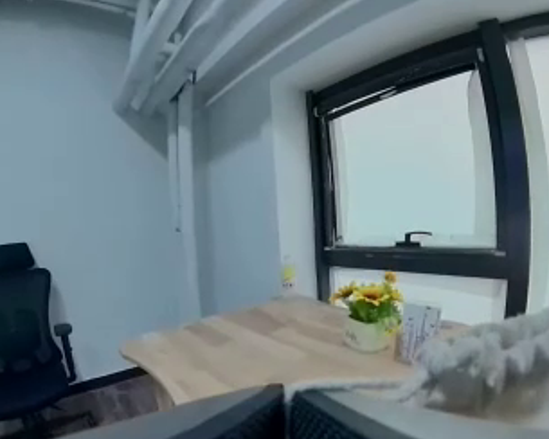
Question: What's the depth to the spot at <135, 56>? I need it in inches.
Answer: Close to 48.6 in.

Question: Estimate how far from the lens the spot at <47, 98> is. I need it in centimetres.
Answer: 143.7 cm from the camera.

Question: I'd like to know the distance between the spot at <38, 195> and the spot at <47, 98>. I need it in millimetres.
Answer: approx 654 mm

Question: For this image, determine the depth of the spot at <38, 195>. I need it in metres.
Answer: Maybe 1.398 m.

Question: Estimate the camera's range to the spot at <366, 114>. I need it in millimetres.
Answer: Maybe 1237 mm.

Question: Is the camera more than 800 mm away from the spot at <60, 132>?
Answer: Yes

